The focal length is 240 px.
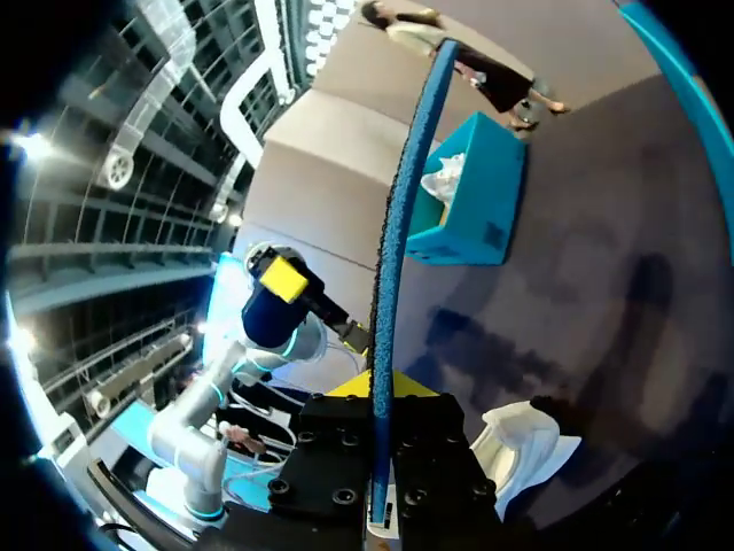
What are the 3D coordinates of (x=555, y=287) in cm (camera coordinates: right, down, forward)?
(24.3, 0.7, 27.8)

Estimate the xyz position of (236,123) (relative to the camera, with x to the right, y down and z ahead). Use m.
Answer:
(-3.019, -3.285, 3.494)

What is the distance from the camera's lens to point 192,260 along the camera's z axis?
4940 millimetres

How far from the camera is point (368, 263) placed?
1.996 meters

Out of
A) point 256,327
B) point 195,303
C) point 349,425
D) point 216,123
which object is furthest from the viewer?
point 195,303

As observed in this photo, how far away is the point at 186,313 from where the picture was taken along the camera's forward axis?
512.3 centimetres

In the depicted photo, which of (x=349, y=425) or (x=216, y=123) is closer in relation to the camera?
(x=349, y=425)

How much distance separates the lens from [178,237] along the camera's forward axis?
4.175 metres

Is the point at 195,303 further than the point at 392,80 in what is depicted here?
Yes

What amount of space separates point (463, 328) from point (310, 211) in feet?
5.262

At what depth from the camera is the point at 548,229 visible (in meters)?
0.318

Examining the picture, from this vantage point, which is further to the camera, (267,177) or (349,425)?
(267,177)

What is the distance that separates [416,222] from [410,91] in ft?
5.224

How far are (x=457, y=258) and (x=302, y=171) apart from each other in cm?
149.2

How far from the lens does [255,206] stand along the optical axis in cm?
167.8

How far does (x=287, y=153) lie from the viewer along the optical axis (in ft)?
4.839

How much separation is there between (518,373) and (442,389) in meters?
0.188

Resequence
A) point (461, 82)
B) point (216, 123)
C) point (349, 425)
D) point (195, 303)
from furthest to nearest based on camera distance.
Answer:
point (195, 303)
point (216, 123)
point (461, 82)
point (349, 425)

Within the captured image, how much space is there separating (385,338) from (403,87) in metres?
2.164

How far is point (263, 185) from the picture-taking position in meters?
1.603

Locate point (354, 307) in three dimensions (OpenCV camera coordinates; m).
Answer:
(-0.246, 0.213, 2.099)

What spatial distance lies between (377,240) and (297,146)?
962 millimetres

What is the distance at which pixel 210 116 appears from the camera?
3.104 m
